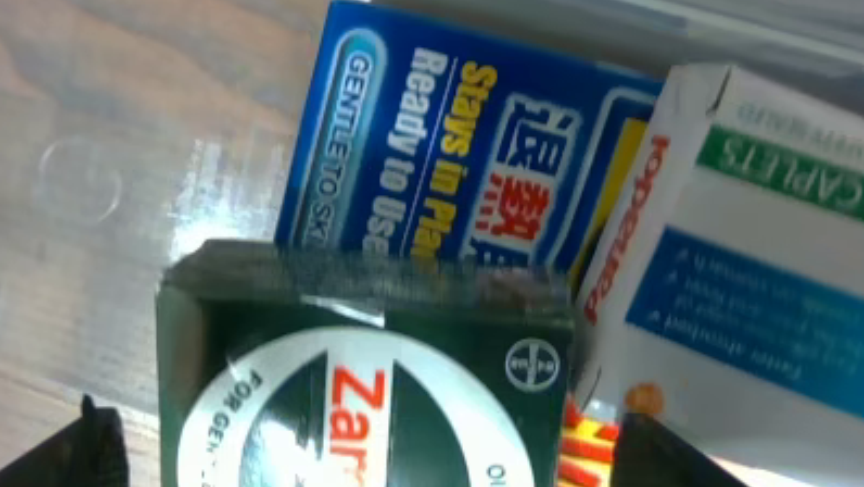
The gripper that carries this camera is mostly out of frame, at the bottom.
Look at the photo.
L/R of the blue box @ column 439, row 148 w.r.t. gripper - Right
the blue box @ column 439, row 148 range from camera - 11.7 cm
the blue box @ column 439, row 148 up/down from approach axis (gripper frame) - Up 3.2 cm
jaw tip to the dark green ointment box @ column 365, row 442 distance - 0.8 cm
